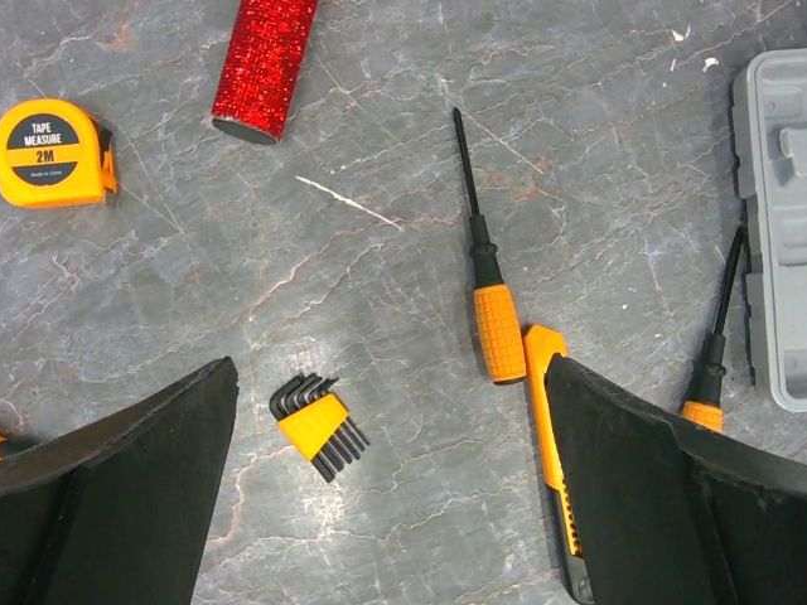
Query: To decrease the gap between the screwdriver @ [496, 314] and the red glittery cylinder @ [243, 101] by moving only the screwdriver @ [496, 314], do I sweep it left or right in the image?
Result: left
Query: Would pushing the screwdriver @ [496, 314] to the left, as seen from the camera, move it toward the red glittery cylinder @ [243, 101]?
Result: yes
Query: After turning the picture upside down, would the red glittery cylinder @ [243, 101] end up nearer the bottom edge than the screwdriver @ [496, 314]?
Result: yes
